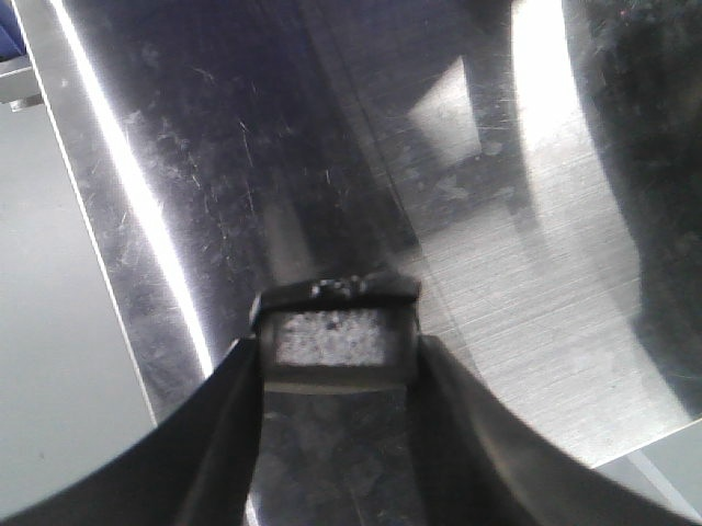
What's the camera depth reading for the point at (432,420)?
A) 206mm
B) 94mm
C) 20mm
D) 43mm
B
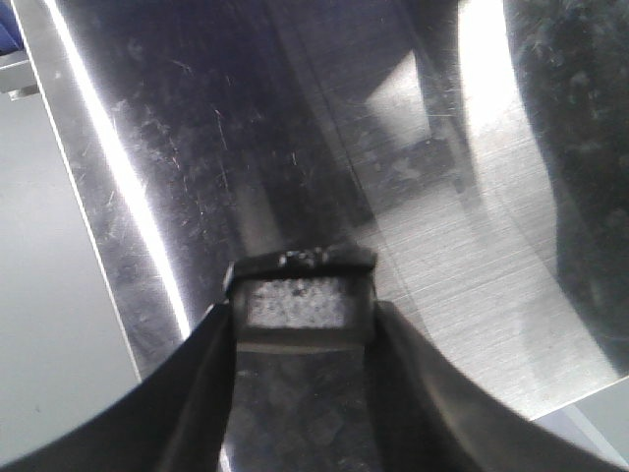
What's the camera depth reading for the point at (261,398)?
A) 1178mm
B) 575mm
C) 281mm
C
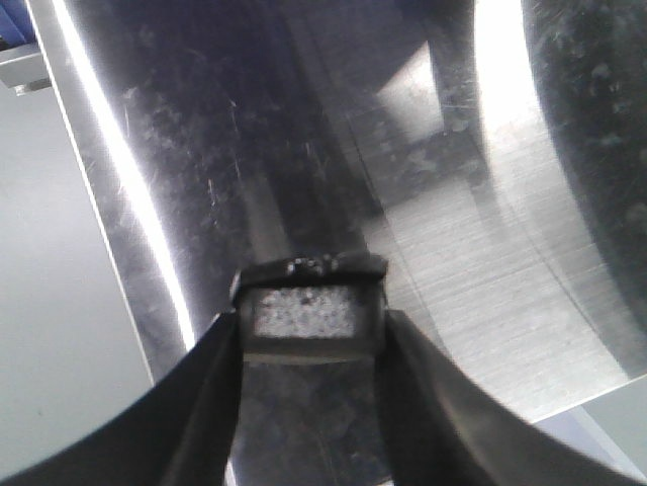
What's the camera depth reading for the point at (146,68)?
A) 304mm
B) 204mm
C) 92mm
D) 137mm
A
